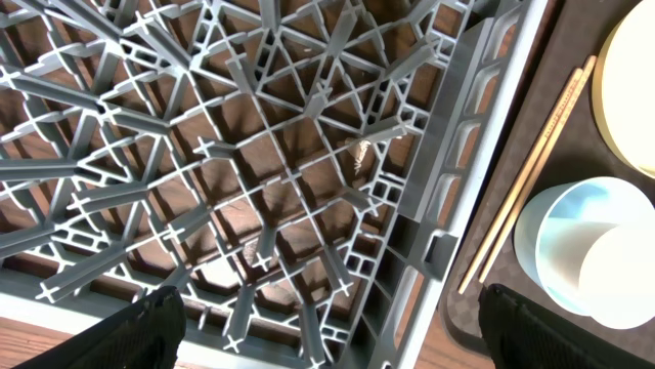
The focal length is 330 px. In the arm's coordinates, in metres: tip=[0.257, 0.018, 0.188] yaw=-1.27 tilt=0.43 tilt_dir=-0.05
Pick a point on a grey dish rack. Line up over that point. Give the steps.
Grey dish rack: at (428, 196)
Spot straight below the gripper: (293, 211)
Offset right in the picture ≈ 0.099 m
Offset up in the picture ≈ 0.018 m
Picture right, in the arm's axes = (cos(yaw), sin(yaw)) = (cos(-1.27), sin(-1.27)) = (0.296, -0.955)
Picture up, in the arm's axes = (-sin(yaw), cos(yaw)) = (0.955, 0.296)
Move = offset right · picture right + offset up · picture up = 0.099 · (0.296, -0.955) + 0.018 · (0.955, 0.296) = (0.046, -0.089) m
Goal = tip + move = (0.257, 0.018) + (0.046, -0.089) = (0.303, -0.071) m
Length of the move = √(0.046² + (-0.089)²) = 0.100 m
Lined up to begin with (within 0.02 m)? 0.100 ≥ 0.02, so no
